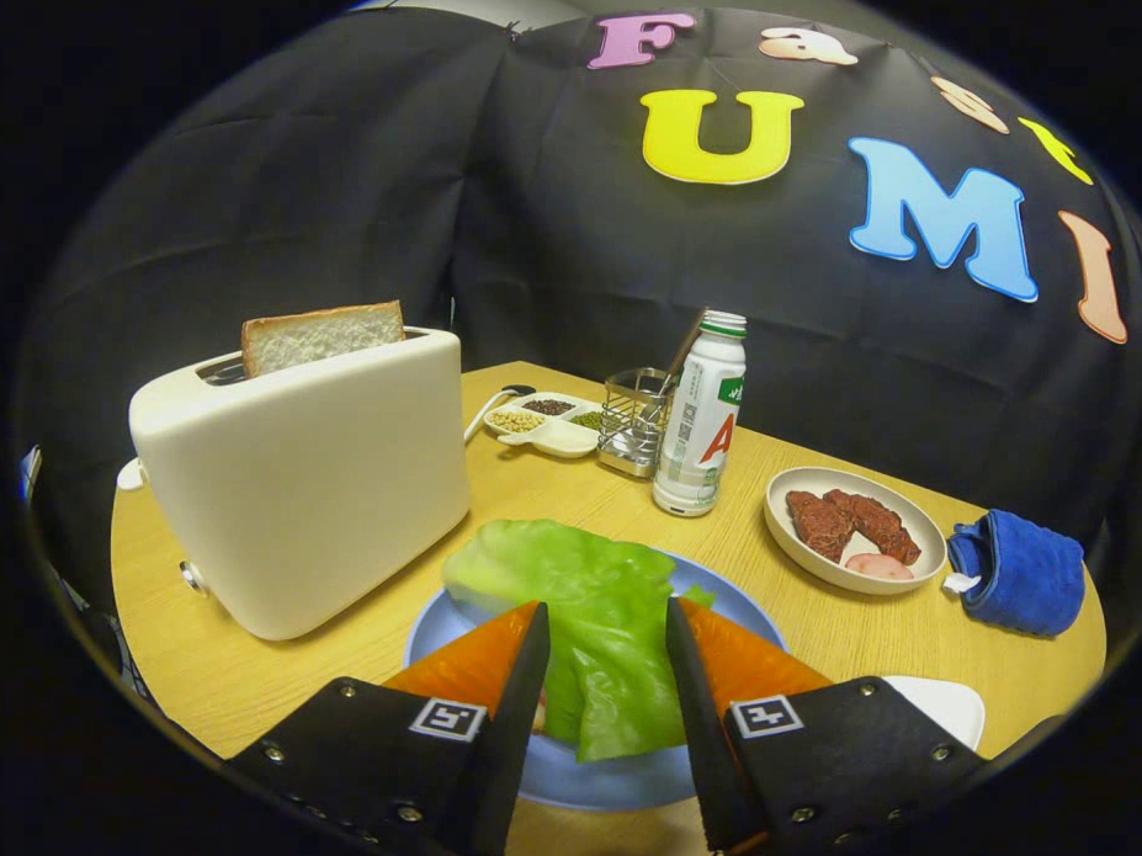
The direction the cream toaster must move sideways to be horizontally centred in the image is right.
With the cream toaster as the reference, the small divided dish at column 545, row 429 lies to the right in the picture.
For the white bottle to get to the cream toaster, it must be dragged across the image to the left.
Camera depth of the small divided dish at column 545, row 429 relative to the white bottle: farther.
Along the camera's depth axis, the cream toaster relative to the white bottle is closer.
